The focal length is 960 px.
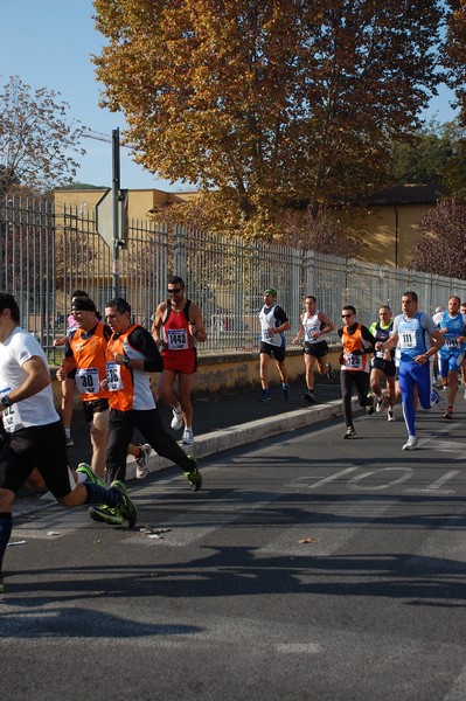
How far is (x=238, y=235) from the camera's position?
3528cm

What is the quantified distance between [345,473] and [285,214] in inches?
1252

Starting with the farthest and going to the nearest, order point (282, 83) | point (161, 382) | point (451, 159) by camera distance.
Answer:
point (451, 159), point (282, 83), point (161, 382)

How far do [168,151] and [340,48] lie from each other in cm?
692

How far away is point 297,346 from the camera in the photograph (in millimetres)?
20875

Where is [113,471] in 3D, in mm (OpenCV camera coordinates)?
(-936, 950, 7516)

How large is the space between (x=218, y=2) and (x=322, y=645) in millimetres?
29373

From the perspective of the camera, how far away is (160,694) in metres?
3.91

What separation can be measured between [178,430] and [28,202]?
3360mm

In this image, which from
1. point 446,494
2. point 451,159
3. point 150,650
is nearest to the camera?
point 150,650

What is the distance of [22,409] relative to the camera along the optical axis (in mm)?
5707

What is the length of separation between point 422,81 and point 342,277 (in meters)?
15.7

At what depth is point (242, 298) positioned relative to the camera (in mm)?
18094

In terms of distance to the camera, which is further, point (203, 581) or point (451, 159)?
point (451, 159)

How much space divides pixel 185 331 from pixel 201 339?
342mm

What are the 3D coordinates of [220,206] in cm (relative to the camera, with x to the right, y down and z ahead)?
(-48, -539, 3578)

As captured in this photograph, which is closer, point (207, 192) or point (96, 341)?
point (96, 341)

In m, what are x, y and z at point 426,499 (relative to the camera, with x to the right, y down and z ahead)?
(1.65, 1.27, 8.14)

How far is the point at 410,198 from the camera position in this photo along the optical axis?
54.9 meters

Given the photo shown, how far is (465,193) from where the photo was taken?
41.1 metres

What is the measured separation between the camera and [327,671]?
416 cm

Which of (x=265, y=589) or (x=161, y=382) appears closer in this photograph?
(x=265, y=589)

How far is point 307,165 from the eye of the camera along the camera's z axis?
3556 cm
